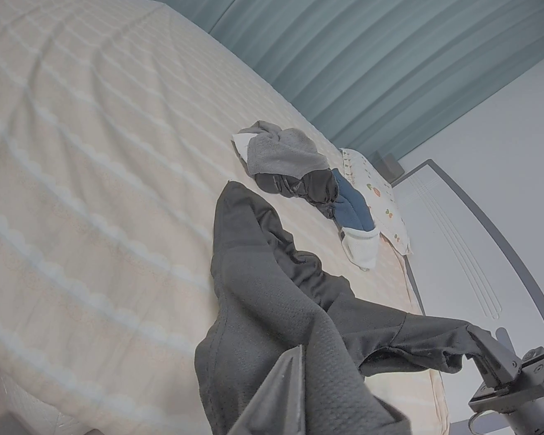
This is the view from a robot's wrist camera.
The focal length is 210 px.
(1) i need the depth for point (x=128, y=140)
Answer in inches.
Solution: 12 in.
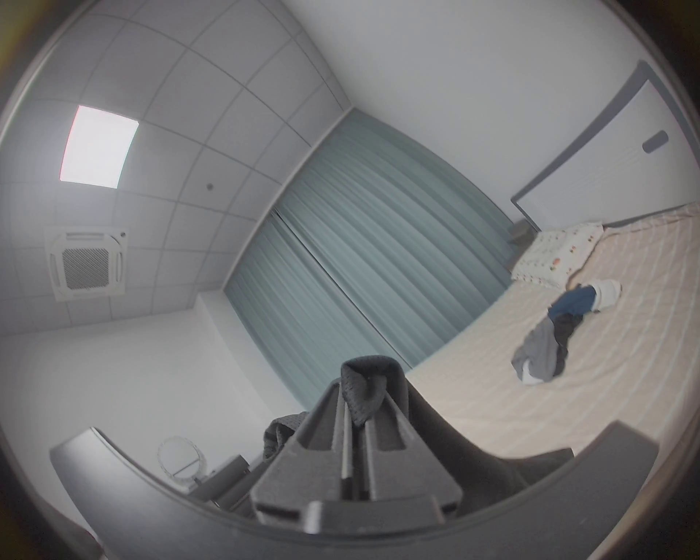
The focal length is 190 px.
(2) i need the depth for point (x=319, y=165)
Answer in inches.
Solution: 82 in.
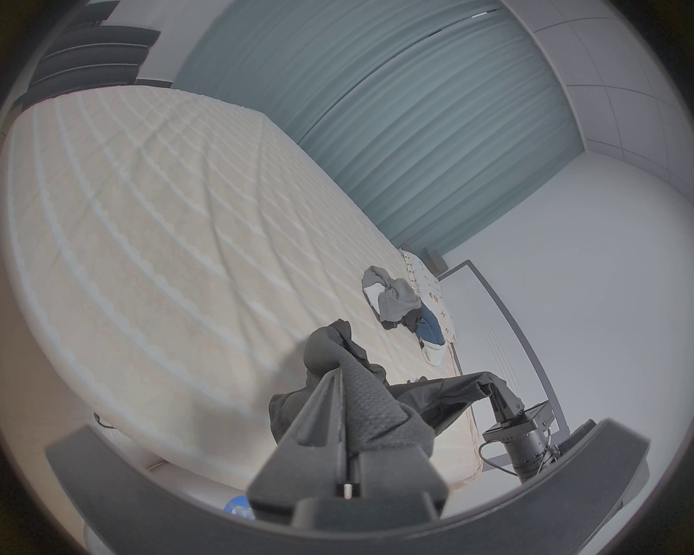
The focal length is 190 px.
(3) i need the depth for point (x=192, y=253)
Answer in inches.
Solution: 9 in.
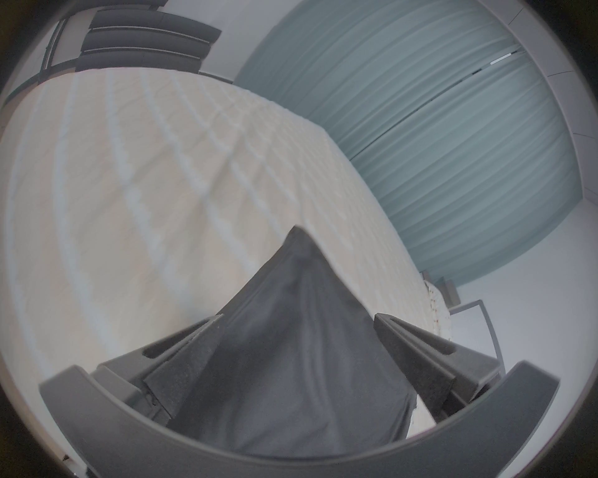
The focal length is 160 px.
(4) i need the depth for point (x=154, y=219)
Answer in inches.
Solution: 5 in.
